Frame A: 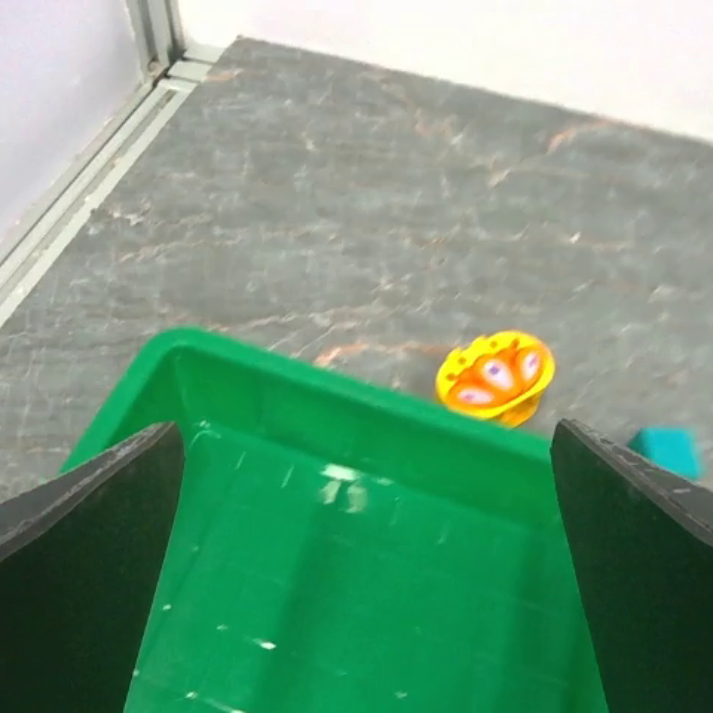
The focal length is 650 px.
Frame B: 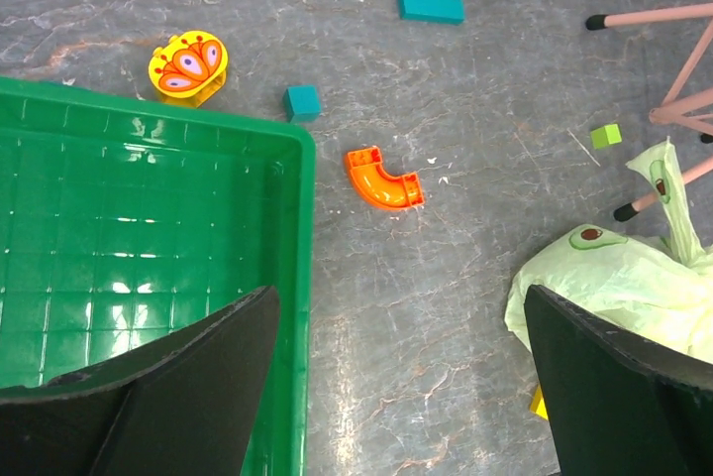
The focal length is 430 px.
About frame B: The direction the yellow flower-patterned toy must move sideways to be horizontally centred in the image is right.
